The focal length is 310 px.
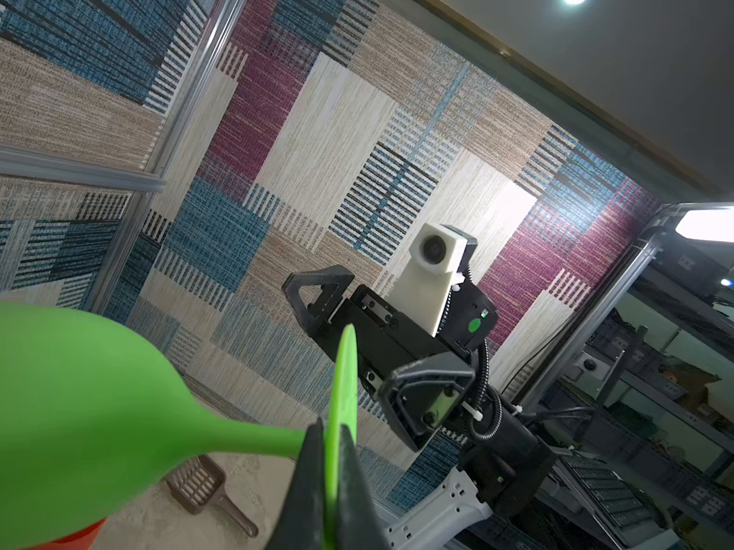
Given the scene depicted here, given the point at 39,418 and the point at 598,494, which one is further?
the point at 598,494

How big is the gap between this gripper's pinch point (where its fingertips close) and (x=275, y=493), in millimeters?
712

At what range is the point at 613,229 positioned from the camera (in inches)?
29.65

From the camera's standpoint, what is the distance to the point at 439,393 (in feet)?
0.730

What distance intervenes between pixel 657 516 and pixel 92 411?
114.0 cm

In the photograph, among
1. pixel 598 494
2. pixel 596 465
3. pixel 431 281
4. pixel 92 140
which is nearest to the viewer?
pixel 431 281

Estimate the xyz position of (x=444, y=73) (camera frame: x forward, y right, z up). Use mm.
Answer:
(660, 158, 398)

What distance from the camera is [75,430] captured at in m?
0.086

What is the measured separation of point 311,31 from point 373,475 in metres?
1.026

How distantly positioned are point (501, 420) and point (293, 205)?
554mm

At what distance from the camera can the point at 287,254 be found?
0.728 metres

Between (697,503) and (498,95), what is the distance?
2.780 metres

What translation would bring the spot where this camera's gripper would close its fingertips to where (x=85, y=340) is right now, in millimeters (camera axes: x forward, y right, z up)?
(3, -87, 26)

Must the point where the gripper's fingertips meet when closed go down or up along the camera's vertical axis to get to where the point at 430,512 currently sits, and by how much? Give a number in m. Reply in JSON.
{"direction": "down", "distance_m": 0.292}

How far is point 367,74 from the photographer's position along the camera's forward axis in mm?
658

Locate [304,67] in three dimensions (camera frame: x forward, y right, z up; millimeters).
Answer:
(654, -141, 428)

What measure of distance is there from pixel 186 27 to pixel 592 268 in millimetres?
990

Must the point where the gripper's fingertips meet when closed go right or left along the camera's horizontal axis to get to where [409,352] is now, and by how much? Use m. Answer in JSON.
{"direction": "right", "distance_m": 0.044}

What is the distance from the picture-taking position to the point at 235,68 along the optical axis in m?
0.651

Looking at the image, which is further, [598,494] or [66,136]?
[598,494]

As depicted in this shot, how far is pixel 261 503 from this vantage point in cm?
61.8

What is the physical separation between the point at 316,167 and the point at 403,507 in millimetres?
865

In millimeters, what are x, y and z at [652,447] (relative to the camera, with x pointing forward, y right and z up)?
(2090, 1662, -950)

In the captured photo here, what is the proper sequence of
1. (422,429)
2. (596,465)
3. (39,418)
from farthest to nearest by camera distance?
(596,465) > (422,429) > (39,418)

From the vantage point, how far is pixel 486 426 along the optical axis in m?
0.407

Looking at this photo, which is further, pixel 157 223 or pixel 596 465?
pixel 596 465

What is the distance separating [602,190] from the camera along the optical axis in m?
0.732
